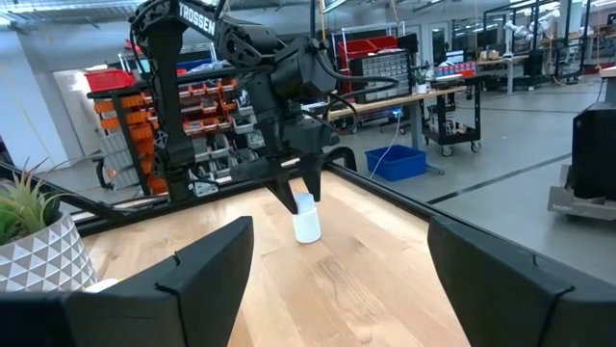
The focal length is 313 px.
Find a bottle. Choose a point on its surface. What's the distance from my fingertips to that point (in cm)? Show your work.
Where the fingertips would meet: pixel (339, 228), depth ~ 10.9 cm
Bottle: pixel (307, 221), depth ~ 47.8 cm
Forward = object depth - fingertip depth = 47.8 - 10.9 = 36.9 cm
Right of the fingertips ~ -1.3 cm
Down from the fingertips ~ 5.2 cm
Straight-line distance = sqrt(forward**2 + right**2 + down**2) = sqrt(36.9**2 + (-1.3)**2 + 5.2**2) = 37.3 cm
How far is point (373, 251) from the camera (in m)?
0.431
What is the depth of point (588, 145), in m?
1.635
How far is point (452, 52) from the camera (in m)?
4.527
